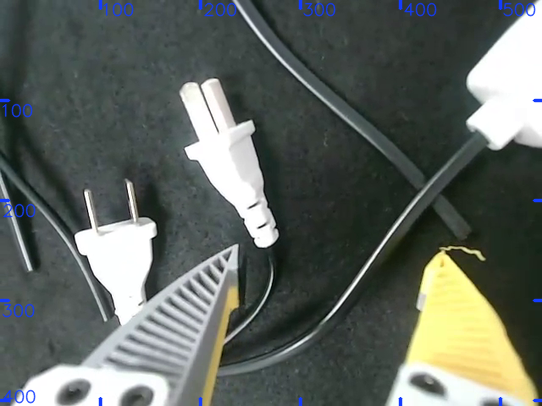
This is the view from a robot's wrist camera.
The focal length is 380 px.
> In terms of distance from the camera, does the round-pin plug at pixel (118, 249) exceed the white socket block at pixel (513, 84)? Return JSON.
{"result": true}
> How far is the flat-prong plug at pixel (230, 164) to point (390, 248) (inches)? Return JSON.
{"result_in": 2.2}
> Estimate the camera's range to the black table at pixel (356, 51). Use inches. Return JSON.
{"result_in": 4.6}
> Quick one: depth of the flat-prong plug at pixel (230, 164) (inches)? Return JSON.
{"result_in": 4.3}
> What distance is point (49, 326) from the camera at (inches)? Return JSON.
{"result_in": 5.8}
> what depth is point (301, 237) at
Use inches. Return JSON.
{"result_in": 5.0}
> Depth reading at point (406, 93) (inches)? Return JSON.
{"result_in": 4.6}
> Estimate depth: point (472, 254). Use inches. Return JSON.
{"result_in": 4.8}
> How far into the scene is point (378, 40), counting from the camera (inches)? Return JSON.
{"result_in": 4.6}
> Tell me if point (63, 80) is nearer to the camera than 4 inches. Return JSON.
{"result": false}
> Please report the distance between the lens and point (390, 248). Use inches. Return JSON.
{"result_in": 4.7}
